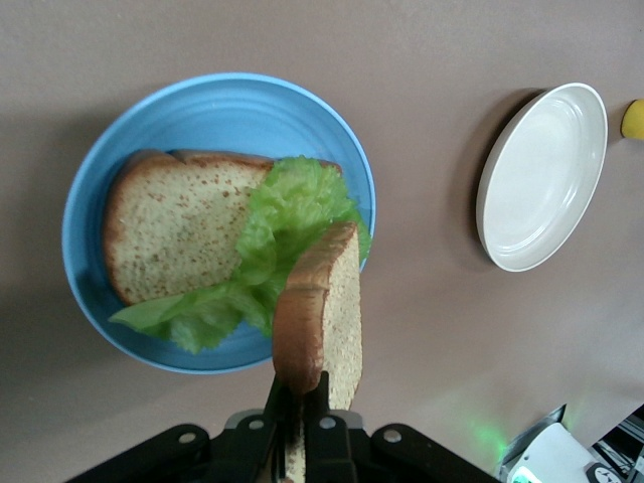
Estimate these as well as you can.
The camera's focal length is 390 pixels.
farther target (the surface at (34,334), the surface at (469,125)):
the surface at (469,125)
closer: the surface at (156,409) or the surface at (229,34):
the surface at (229,34)
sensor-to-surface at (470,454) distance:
63 cm
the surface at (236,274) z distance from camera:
26 cm
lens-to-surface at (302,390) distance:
14 cm
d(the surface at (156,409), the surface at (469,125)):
36 cm
